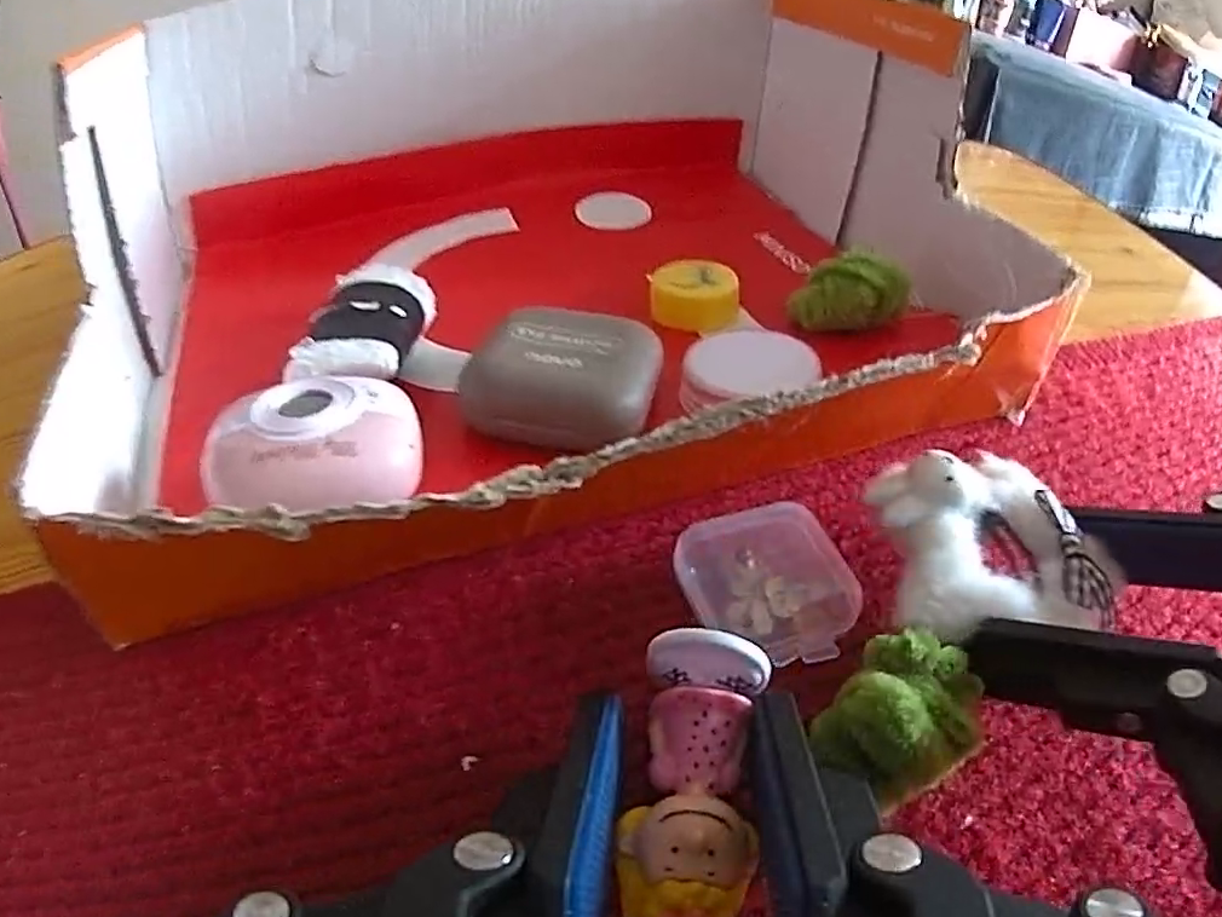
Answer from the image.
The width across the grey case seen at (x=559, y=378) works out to 4.8 cm.
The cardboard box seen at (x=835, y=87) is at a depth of 26.7 cm.
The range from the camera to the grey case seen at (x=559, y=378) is 17.8 cm.
